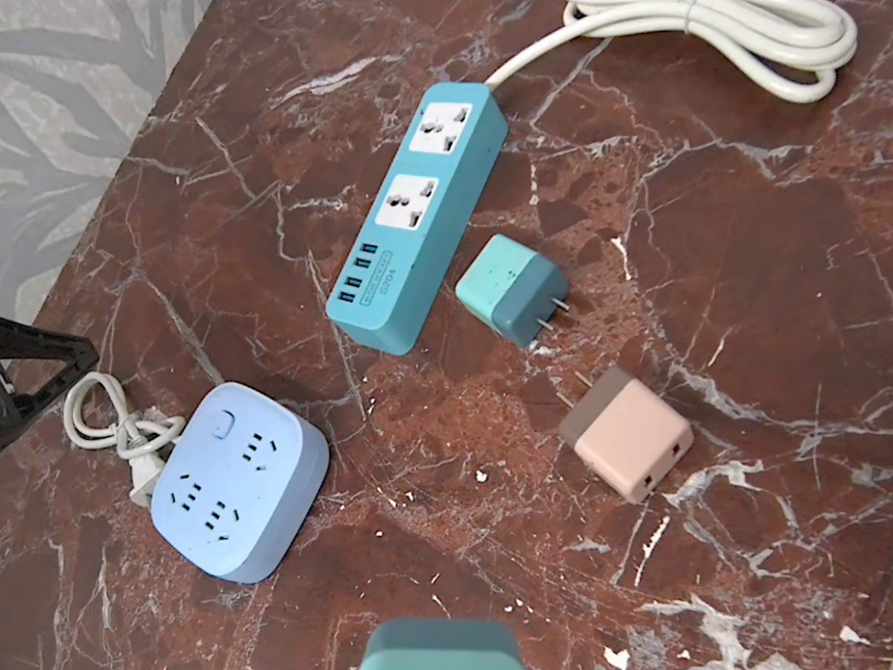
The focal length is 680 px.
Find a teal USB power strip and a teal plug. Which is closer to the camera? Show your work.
Teal USB power strip: pixel (384, 288), depth ≈ 39.1 cm
Teal plug: pixel (511, 288), depth ≈ 35.4 cm
Compare the depths: 35.4 < 39.1
Answer: teal plug
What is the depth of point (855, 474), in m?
0.278
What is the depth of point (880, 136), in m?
0.320
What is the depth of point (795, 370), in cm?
30.2
